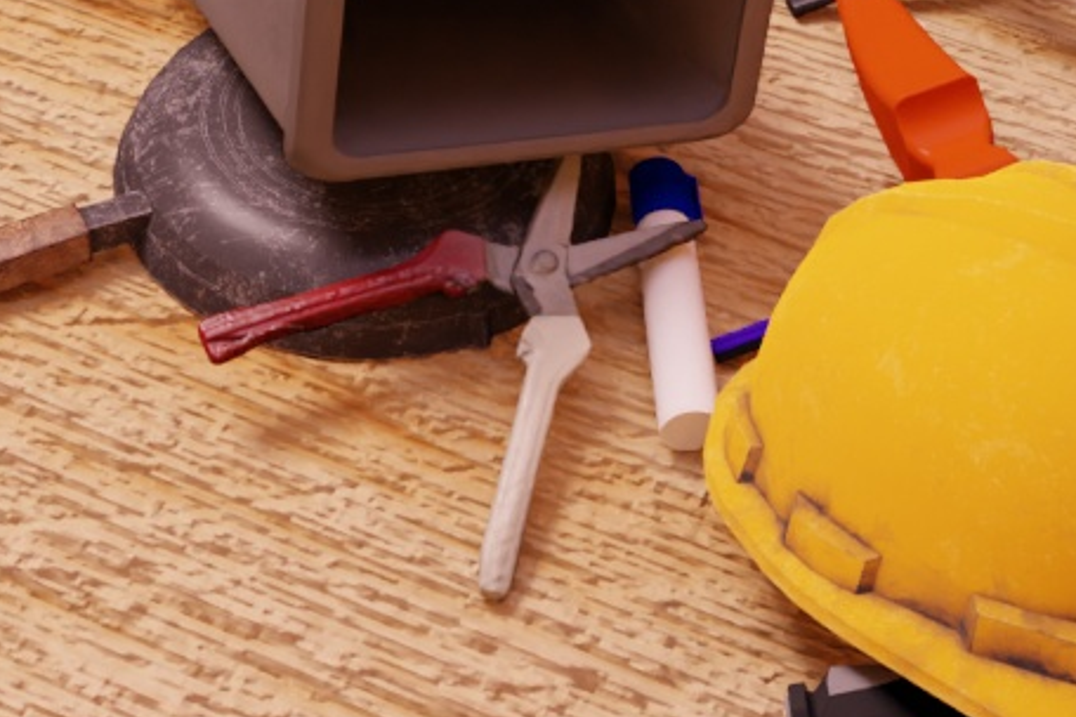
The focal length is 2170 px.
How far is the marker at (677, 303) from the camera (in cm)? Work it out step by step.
Opposite edges: (659, 155), (692, 451)
Physical span parallel to the image plane ≈ 11.5 cm
Apparent span = √((692 − 659)² + (451 − 155)²) = 298 px
Distance = focal length × physical span ÷ apparent span = 2170 × 11.5 ÷ 298 = 83.7 cm
